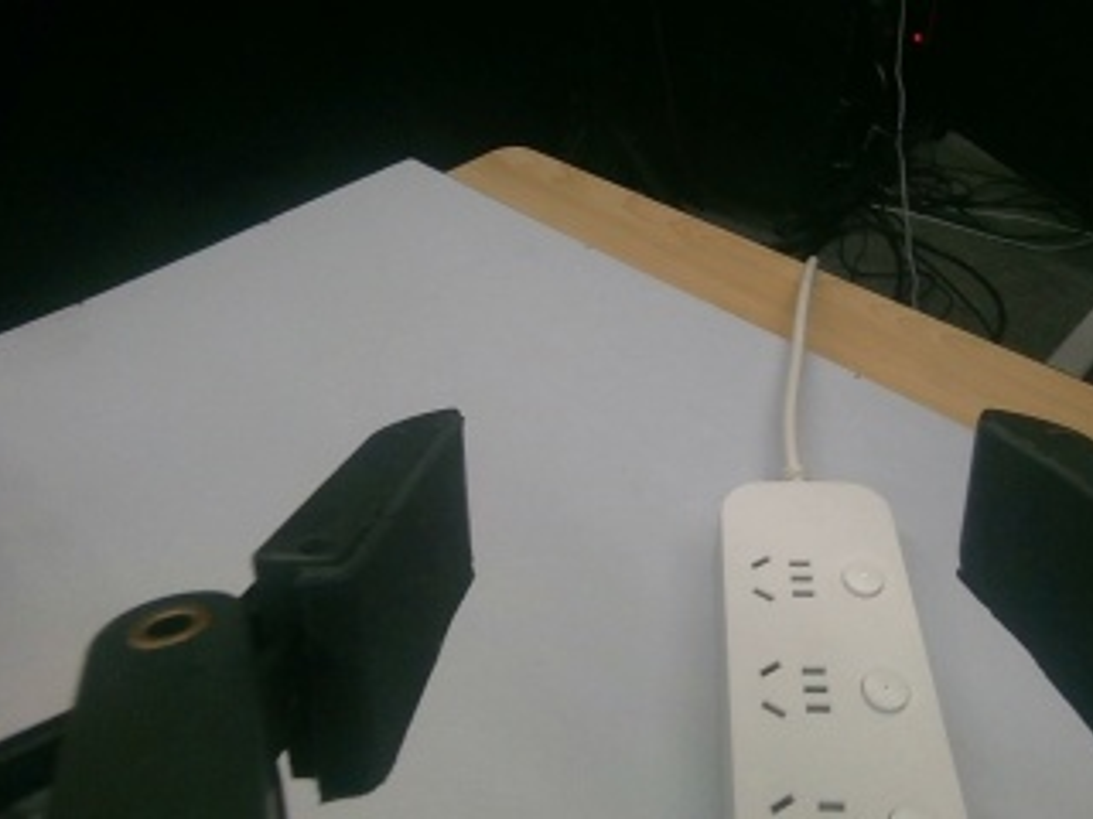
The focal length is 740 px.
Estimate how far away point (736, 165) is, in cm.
168.1
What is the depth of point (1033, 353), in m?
1.393
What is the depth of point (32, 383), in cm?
39.7
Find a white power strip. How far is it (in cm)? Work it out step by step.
Position in the image: (838, 735)
Endpoints: (730, 655), (924, 647)
Size in pixels = √((924 - 730)² + (655 - 647)²) = 194 px
Physical size ≈ 6.4 cm
Distance = focal length · physical size / size in pixels = 740 · 6.4 / 194 = 24.4 cm
